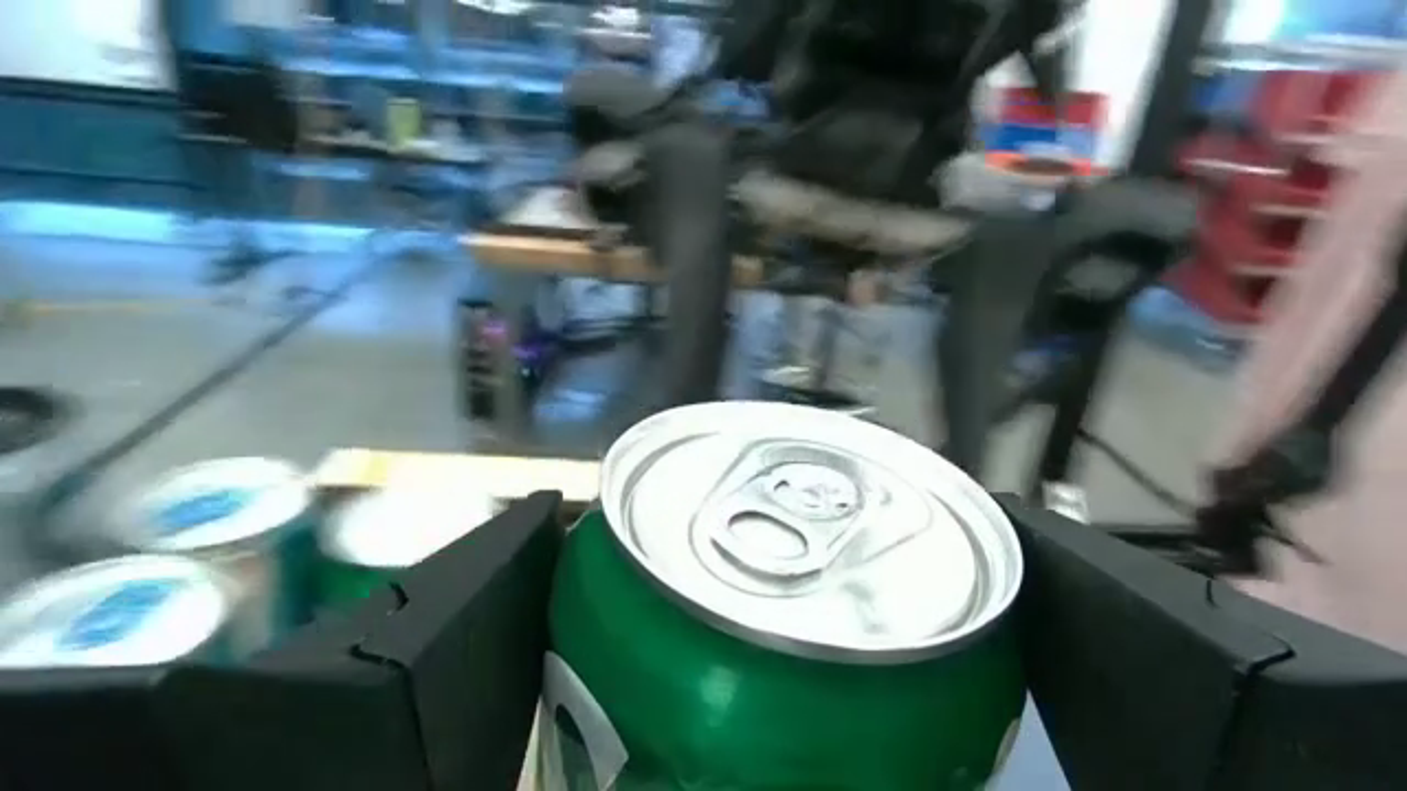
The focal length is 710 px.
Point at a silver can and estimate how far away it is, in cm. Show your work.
Position in the image: (803, 526)
Endpoints: (604, 481), (1018, 584)
Span in the image = sqrt((1018 - 604)**2 + (584 - 481)**2) = 427 px
Actual span ~ 5.6 cm
Distance = focal length * actual span / span in the image = 710 * 5.6 / 427 = 9.3 cm
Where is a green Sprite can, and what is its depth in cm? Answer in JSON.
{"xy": [227, 515], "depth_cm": 21.2}
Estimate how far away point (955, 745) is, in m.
0.09
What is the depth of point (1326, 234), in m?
2.06
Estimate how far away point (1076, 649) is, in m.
0.08
